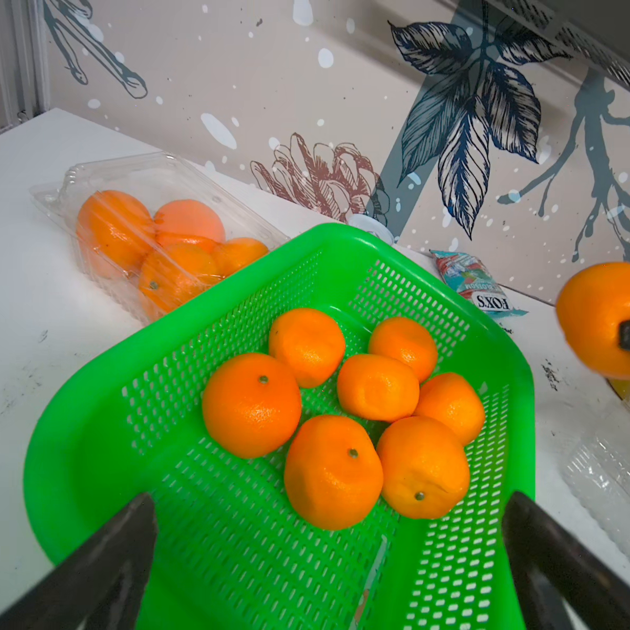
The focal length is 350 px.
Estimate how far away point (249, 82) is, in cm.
54.3
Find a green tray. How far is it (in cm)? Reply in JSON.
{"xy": [246, 567], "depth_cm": 23.7}
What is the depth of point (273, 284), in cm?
31.8
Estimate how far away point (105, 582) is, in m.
0.07
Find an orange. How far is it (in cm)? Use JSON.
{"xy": [334, 466], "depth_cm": 24.6}
